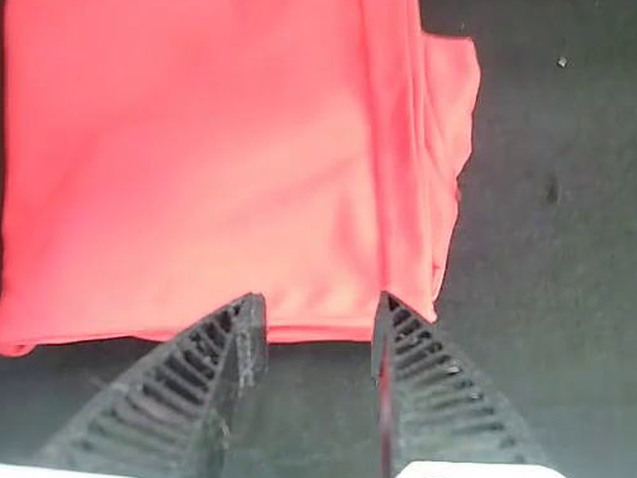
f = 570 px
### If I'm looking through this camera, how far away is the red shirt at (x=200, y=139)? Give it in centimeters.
Its depth is about 21.3 cm.

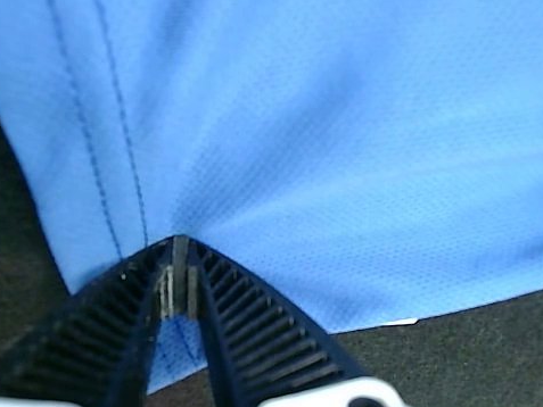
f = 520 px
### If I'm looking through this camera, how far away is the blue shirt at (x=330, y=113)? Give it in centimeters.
Its depth is about 12.3 cm.

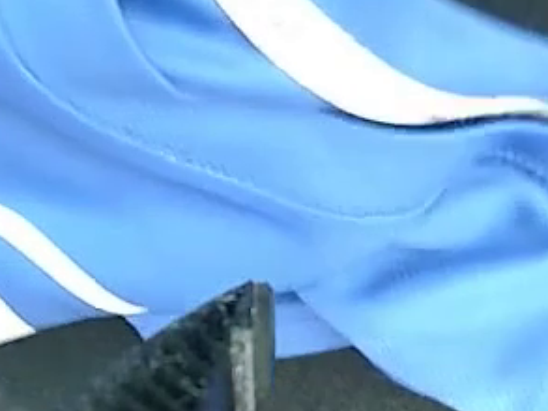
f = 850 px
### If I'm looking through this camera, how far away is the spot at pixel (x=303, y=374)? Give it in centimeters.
Its depth is about 22.8 cm.

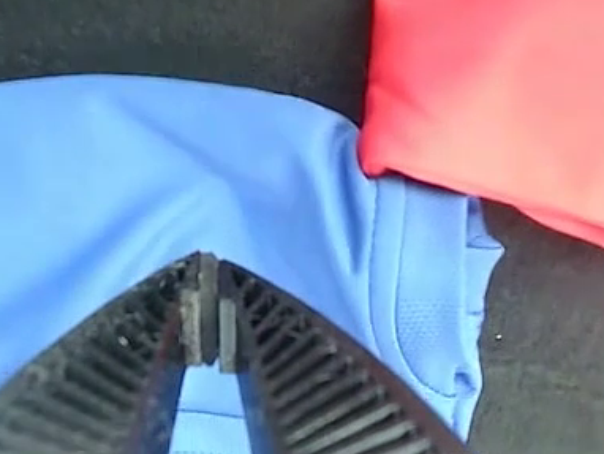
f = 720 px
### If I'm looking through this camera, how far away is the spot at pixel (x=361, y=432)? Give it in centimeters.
Its depth is about 9.3 cm.

